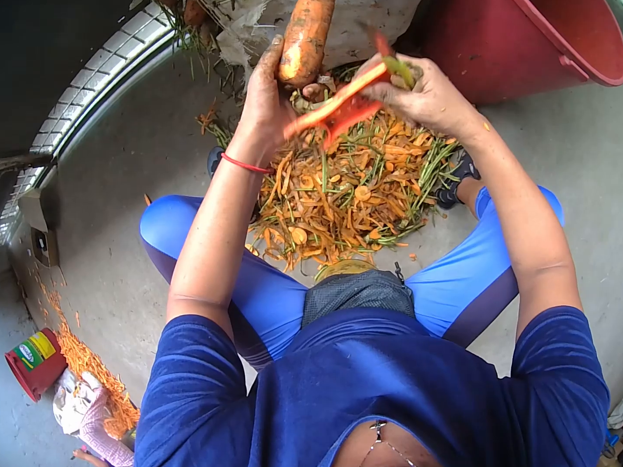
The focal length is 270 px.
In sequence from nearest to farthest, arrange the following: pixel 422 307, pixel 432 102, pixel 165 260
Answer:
pixel 432 102, pixel 165 260, pixel 422 307

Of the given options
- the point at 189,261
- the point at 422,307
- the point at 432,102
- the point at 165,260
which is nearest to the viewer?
the point at 432,102

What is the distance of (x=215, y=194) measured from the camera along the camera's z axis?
279 millimetres

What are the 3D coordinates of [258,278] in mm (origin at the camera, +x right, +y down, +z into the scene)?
(-88, 74, 433)

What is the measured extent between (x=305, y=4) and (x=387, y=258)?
0.75m

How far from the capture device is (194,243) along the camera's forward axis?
0.28 meters

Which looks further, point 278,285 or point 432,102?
point 278,285

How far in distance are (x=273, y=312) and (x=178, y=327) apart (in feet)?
0.66

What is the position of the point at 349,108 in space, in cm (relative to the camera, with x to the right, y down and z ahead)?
(3.8, -13.1, 25.7)

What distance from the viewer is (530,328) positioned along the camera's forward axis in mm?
193

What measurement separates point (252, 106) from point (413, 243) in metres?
0.71

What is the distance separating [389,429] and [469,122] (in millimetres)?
284

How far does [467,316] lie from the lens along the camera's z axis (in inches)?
14.10

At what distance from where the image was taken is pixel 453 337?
37.8 cm

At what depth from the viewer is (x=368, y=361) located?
9.23 inches

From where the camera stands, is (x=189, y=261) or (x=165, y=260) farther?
(x=165, y=260)

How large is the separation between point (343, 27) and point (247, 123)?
0.33 metres

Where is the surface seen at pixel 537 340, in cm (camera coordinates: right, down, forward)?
(21.7, 10.2, 17.3)

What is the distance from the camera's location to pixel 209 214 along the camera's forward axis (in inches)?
11.08

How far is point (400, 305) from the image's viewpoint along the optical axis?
412mm

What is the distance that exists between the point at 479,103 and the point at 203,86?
895mm

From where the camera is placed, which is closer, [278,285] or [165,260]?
[165,260]

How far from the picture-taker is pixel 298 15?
22.0 centimetres
